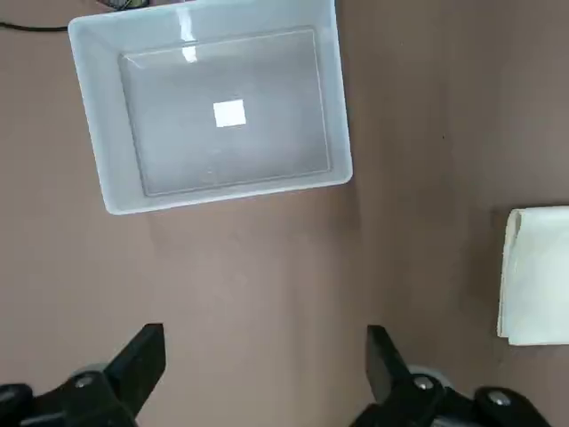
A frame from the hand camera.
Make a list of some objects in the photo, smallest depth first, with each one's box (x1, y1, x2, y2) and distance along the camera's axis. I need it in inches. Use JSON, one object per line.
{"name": "translucent plastic bin", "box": [69, 0, 352, 214], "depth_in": 20.6}
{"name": "folded white cloth", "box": [498, 206, 569, 345], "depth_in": 21.7}

